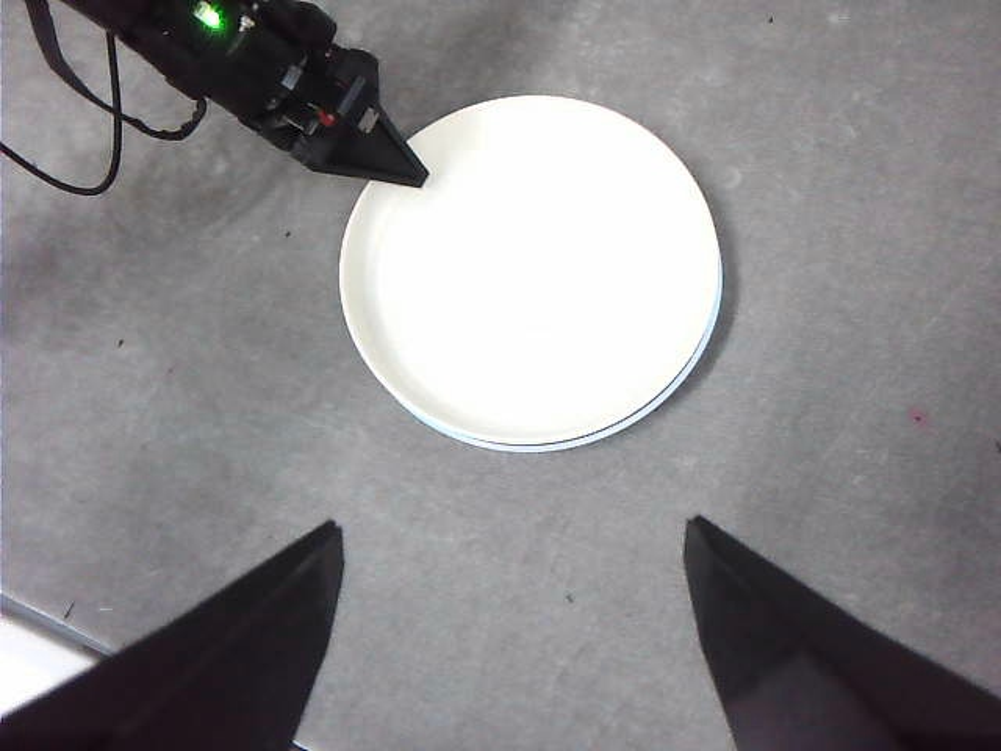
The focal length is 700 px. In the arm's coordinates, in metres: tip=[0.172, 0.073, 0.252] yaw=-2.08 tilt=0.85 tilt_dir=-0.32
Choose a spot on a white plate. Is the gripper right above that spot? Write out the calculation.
White plate: at (532, 266)
Where the gripper would land: (613, 655)
Offset right in the picture ≈ -0.035 m
Offset up in the picture ≈ 0.211 m
Picture right, in the arm's axes = (cos(yaw), sin(yaw)) = (cos(-2.08), sin(-2.08)) = (-0.487, -0.873)
Picture up, in the arm's axes = (-sin(yaw), cos(yaw)) = (0.873, -0.487)
Move = offset right × picture right + offset up × picture up = -0.035 × (-0.487, -0.873) + 0.211 × (0.873, -0.487) = (0.201, -0.072) m
New position = tip + move = (0.172, 0.073) + (0.201, -0.072) = (0.373, 0.001) m
Distance to move = √(0.201² + (-0.072)²) = 0.214 m
Lined up (within 0.02 m)? 0.214 ≥ 0.02, so no
